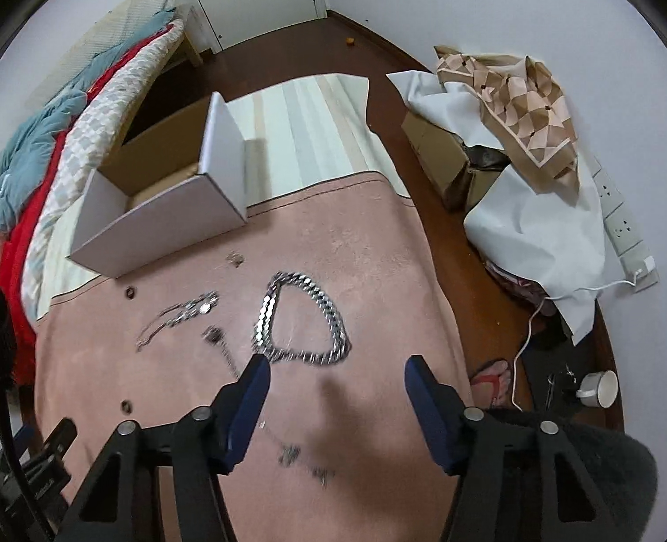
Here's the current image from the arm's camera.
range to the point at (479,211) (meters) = 0.55
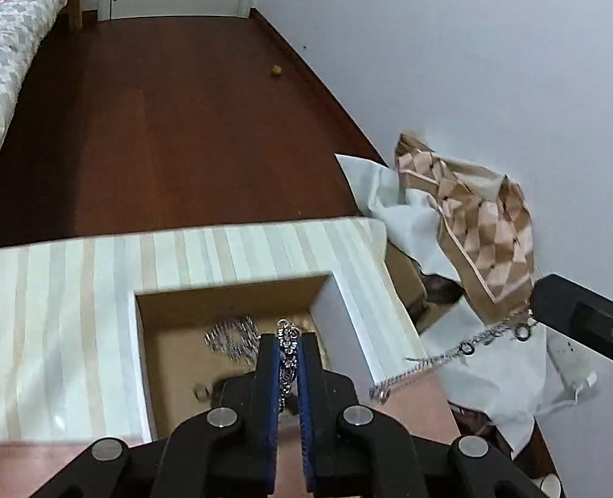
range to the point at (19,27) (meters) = 0.59
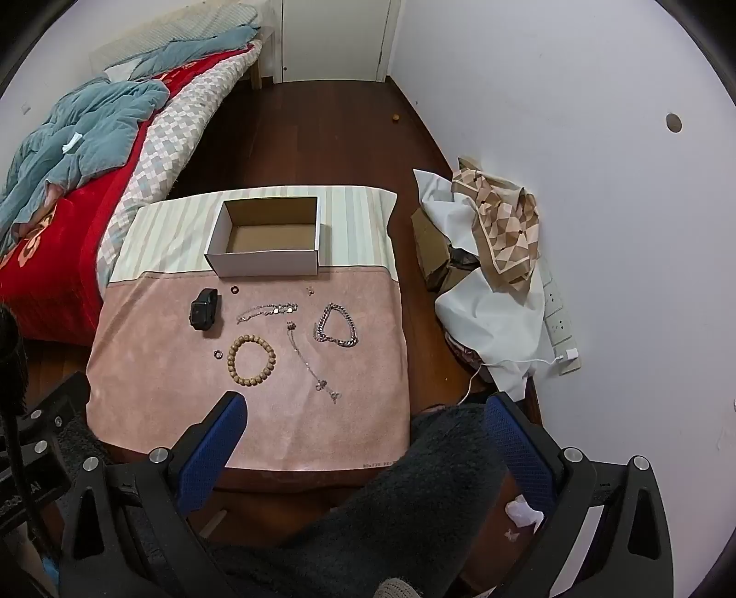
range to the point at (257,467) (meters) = 0.34
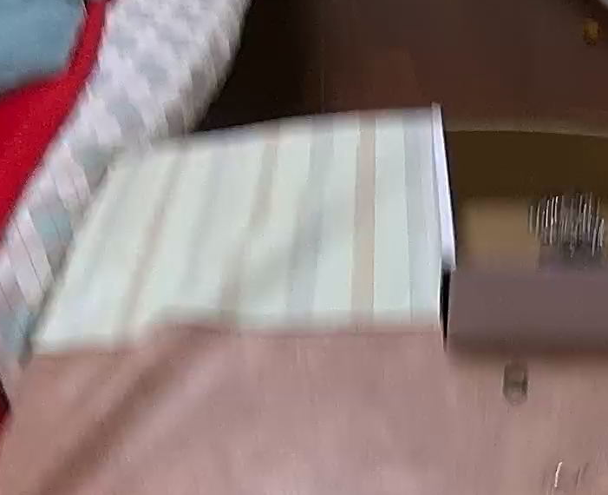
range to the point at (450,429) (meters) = 0.25
